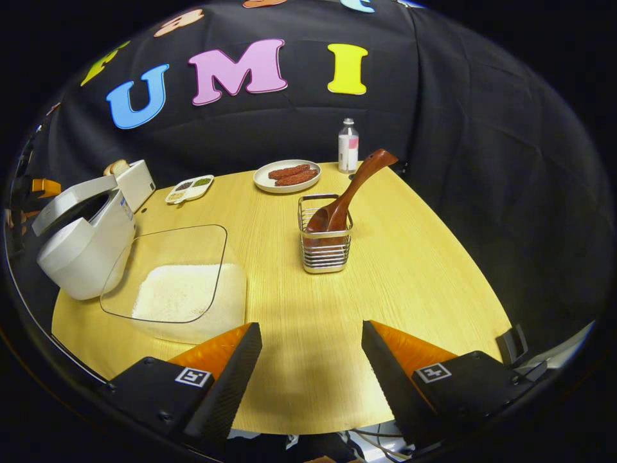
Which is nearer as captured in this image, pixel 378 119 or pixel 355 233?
pixel 355 233

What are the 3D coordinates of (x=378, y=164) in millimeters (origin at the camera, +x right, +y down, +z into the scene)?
(95, -105, 260)

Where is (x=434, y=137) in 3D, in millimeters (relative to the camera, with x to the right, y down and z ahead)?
(566, -484, 721)

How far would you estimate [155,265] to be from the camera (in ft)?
1.084

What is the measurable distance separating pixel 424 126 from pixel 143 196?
1.242m

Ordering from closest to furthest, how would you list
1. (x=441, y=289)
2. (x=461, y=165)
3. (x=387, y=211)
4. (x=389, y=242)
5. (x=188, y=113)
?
(x=441, y=289), (x=389, y=242), (x=387, y=211), (x=188, y=113), (x=461, y=165)

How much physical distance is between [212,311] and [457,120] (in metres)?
1.015

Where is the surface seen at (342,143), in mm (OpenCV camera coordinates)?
(102, -302, 573)

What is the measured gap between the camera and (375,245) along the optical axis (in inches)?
14.51

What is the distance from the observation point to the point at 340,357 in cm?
21.2

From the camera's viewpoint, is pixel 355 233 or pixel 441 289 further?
pixel 355 233

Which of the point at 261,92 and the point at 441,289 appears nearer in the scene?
the point at 441,289

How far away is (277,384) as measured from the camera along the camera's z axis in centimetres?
18.5

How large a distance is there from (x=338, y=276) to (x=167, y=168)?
2.715 ft

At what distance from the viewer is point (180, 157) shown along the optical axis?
677 mm

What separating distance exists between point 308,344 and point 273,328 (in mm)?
54

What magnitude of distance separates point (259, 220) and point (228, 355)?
39.0cm

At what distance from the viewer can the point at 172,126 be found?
57.3cm

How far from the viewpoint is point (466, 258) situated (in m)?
0.314

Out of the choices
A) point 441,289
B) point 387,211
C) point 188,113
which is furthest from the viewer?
point 188,113

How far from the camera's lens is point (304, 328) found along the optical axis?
0.251 meters

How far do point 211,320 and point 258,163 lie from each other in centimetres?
74.8

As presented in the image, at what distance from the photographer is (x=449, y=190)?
0.731m
